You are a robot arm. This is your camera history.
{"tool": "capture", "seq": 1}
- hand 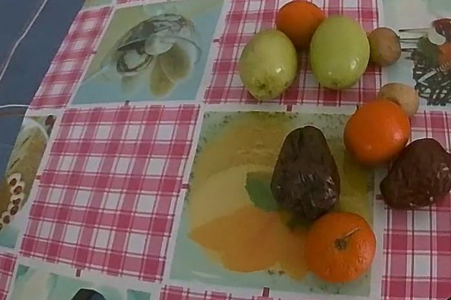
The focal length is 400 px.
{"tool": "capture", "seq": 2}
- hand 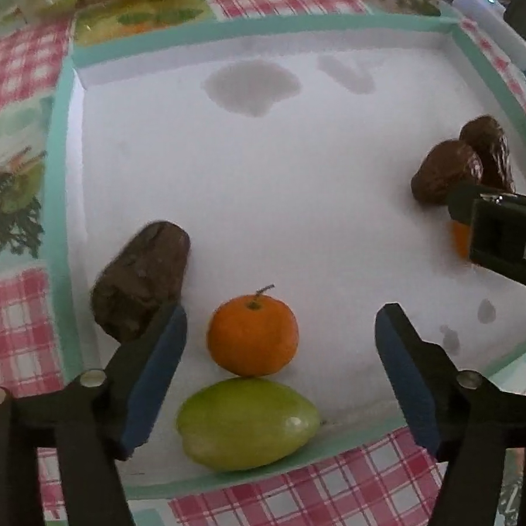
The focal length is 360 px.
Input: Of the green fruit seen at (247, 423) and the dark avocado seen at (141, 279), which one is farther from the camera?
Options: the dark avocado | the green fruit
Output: the dark avocado
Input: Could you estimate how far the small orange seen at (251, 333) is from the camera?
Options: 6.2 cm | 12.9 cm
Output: 12.9 cm
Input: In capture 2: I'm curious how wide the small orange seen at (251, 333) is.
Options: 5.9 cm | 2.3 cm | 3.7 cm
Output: 3.7 cm
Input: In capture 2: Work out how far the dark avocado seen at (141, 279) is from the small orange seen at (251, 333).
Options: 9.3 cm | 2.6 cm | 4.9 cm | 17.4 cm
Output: 4.9 cm
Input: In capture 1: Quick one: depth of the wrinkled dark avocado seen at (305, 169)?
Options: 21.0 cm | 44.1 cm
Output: 21.0 cm
